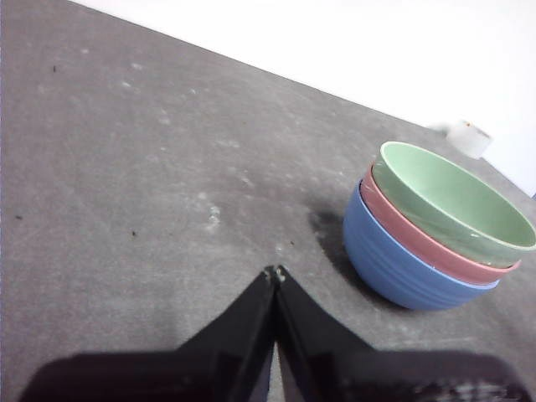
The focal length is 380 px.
camera depth of the blue bowl at <395, 272> (meters):
0.32
the blue bowl at <395, 272> sideways distance from gripper (meters; use signs: + is right):
+0.10
the green bowl at <453, 205> distance along gripper axis (meters):
0.26
sideways move to the green bowl at <453, 205> (meters; use signs: + is right):
+0.19
